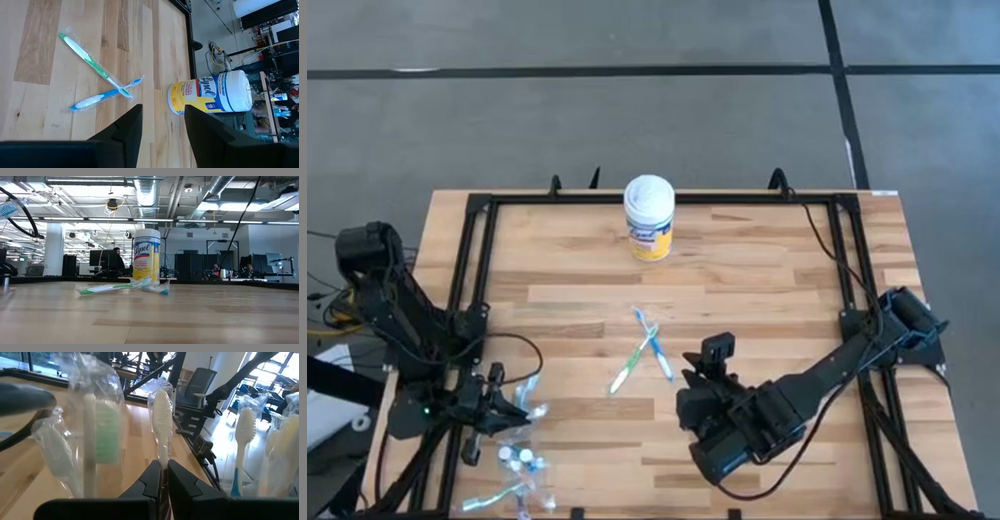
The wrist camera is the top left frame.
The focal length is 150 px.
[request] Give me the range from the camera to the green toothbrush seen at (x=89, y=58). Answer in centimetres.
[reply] 31 centimetres
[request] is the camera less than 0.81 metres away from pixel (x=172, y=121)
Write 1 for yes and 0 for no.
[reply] 1
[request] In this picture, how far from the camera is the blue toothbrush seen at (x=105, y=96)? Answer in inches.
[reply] 13 inches
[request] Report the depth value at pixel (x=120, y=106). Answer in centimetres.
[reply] 35 centimetres
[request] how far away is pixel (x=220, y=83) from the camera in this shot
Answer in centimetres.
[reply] 38 centimetres
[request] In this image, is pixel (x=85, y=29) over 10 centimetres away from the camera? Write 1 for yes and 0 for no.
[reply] 1
